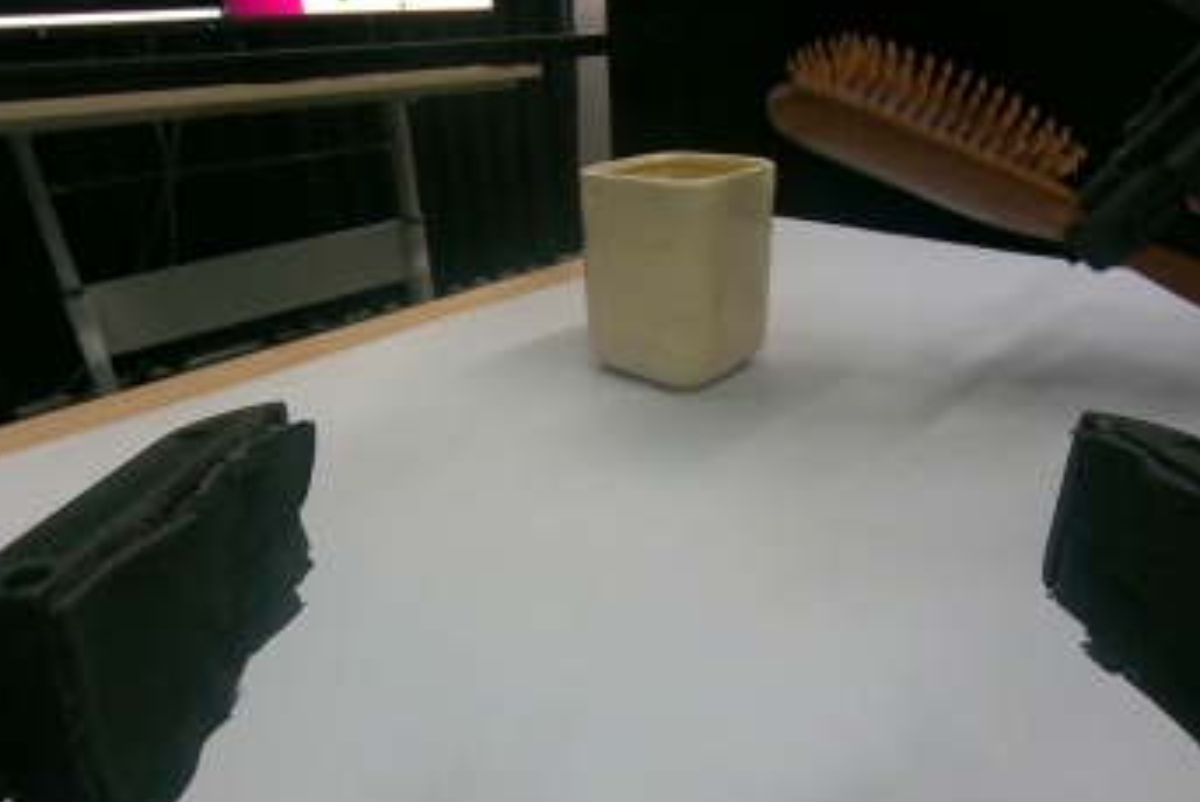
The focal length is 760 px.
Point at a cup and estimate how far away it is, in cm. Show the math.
Position in the image: (676, 260)
Endpoints: (586, 271), (767, 271)
Size in the image = 767 - 586 = 181 px
Real size ≈ 9.6 cm
Depth = focal length · real size / size in the image = 760 · 9.6 / 181 = 40.3 cm
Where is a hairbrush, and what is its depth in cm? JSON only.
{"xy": [942, 134], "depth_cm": 30.8}
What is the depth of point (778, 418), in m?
0.373
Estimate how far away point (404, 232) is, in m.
1.863
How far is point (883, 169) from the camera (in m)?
0.320
